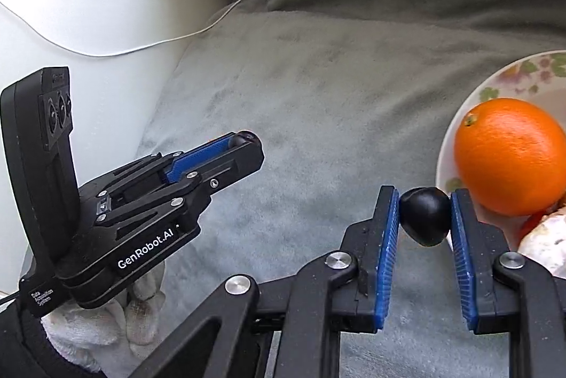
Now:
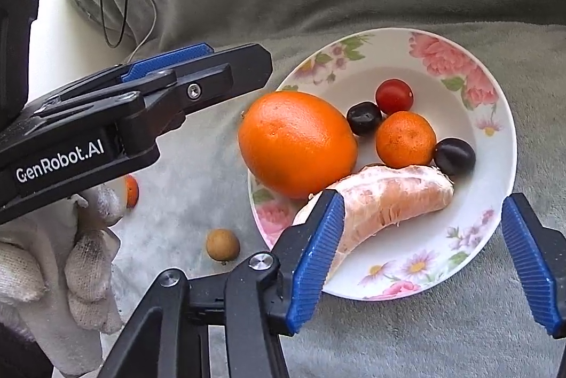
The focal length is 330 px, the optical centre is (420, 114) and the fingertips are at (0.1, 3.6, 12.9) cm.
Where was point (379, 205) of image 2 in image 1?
out of view
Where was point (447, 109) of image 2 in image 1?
out of view
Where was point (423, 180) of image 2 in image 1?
out of view
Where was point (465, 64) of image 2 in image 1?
out of view
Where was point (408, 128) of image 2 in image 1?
out of view
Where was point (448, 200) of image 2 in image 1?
out of view
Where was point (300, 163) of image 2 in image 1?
[540, 181]
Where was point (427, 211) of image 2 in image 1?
out of view
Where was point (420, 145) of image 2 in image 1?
out of view
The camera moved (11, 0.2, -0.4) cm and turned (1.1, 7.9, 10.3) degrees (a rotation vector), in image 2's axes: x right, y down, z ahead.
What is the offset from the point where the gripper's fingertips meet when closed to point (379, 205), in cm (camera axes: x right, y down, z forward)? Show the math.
Same point in image 1: out of view, so can't triangulate
Depth by eye ≈ 16.1 cm
Right of the camera ≈ -2.1 cm
Down from the camera ≈ 4.6 cm
From the fingertips = (right, down, depth) − fingertips = (-2.1, 4.6, 16.1) − (0.1, 3.6, 12.9) = (-2.2, 1.0, 3.2) cm
Is that point where the fingertips would close? no
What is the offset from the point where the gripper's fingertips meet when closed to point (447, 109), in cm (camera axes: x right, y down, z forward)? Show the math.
Same point in image 1: out of view, so can't triangulate
Depth by eye ≈ 21.3 cm
Right of the camera = (x − centre x) × depth ÷ focal length = (447 − 420) × 21.3 ÷ 330 = 1.7 cm
Down from the camera = (y − centre y) × depth ÷ focal length = (109 − 114) × 21.3 ÷ 330 = -0.3 cm
From the fingertips = (right, down, depth) − fingertips = (1.7, -0.3, 21.3) − (0.1, 3.6, 12.9) = (1.6, -3.9, 8.4) cm
Is that point where the fingertips would close? no
